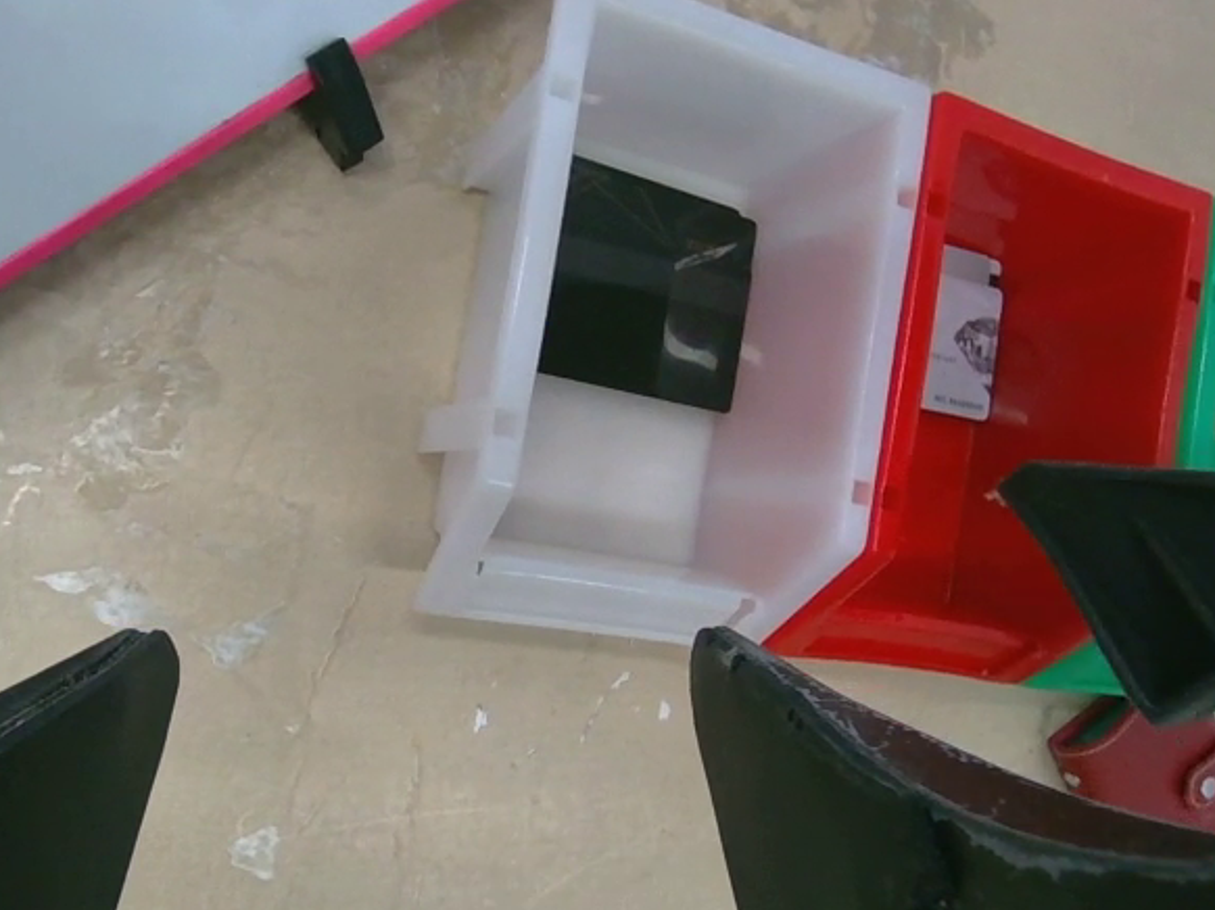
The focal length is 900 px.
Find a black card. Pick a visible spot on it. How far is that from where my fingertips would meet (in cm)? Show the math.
Where the fingertips would meet: pixel (427, 649), depth ≈ 14.8 cm
Black card: pixel (644, 280), depth ≈ 31.2 cm
Forward = object depth − fingertip depth = 31.2 − 14.8 = 16.4 cm
Right of the fingertips ≈ 6.7 cm
Down from the fingertips ≈ -10.0 cm
Distance = √(forward² + right² + down²) = √(16.4² + 6.7² + (-10.0)²) = 20.3 cm
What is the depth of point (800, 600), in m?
0.283
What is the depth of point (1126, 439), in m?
0.310
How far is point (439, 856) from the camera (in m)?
0.310
